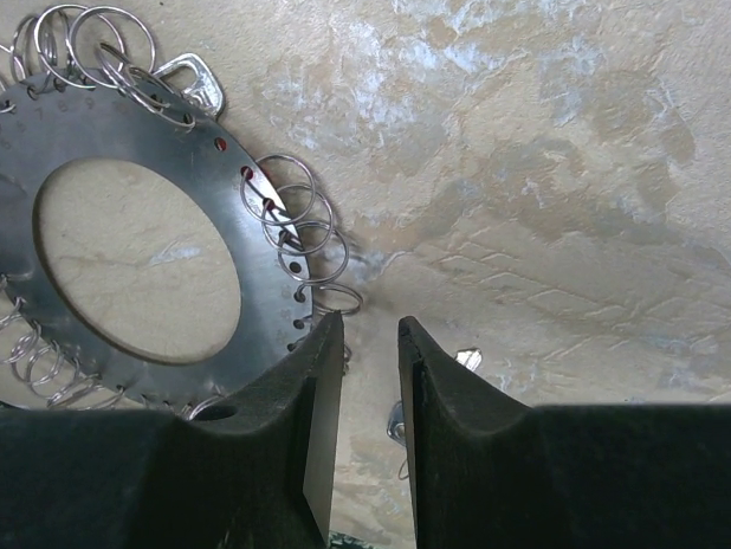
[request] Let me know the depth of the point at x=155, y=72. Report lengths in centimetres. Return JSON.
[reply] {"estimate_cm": 14.7}
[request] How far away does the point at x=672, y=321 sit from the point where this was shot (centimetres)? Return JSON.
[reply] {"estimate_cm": 14.4}
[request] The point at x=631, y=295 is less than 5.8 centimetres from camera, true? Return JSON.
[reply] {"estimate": false}
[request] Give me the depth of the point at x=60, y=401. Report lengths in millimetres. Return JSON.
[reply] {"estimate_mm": 220}
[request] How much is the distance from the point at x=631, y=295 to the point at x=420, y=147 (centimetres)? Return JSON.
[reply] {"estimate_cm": 8.1}
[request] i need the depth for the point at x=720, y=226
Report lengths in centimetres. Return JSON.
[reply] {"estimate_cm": 13.0}
